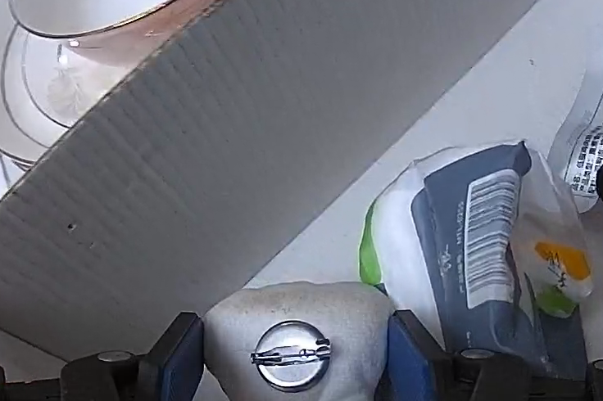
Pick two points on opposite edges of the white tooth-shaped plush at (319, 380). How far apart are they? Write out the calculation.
Real span ~ 4.0 cm
Edge pixels: (219, 380), (378, 380)
Span in pixels = 378 - 219 = 159 px
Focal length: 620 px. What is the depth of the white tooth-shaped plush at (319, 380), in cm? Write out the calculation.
Depth = focal length * real span / span in pixels = 620 * 4.0 / 159 = 15.6 cm
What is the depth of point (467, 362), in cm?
10.4
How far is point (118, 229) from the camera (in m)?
0.169
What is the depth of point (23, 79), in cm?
27.1
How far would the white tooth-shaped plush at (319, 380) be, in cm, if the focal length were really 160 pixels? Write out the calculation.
Depth = focal length * real span / span in pixels = 160 * 4.0 / 159 = 4.0 cm
